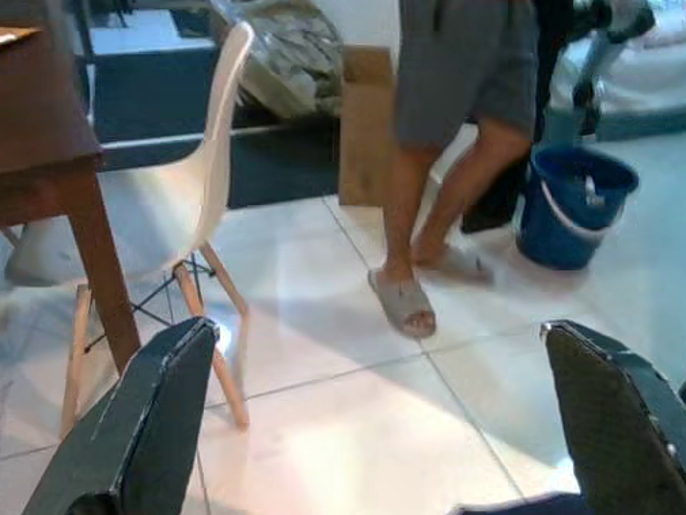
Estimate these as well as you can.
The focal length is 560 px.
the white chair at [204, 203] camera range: 899 millimetres.
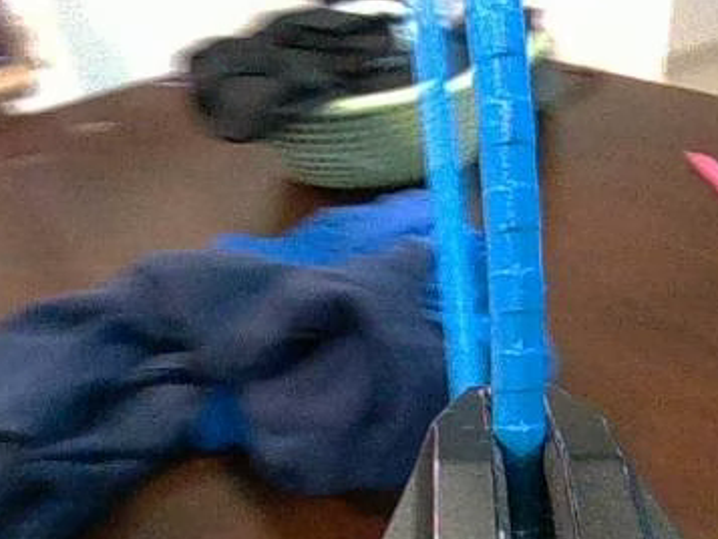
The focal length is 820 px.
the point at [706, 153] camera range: 631 millimetres.
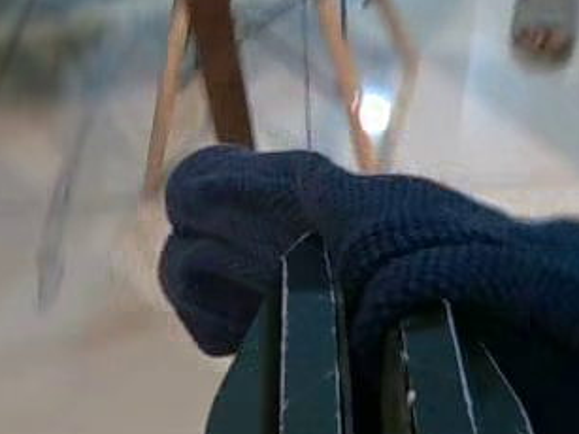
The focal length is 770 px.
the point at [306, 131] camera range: 1128 millimetres.
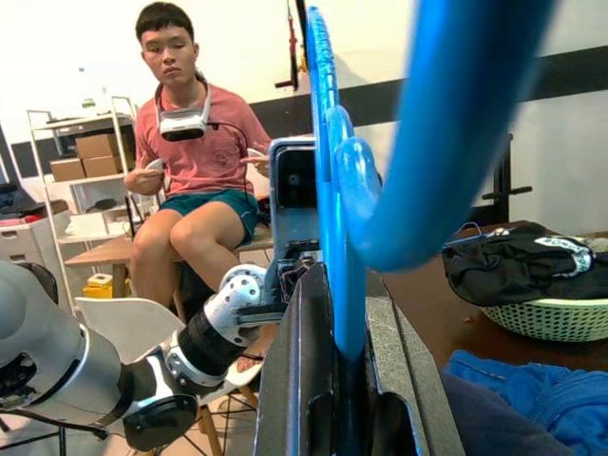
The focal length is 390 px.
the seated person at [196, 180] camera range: 1214 millimetres.
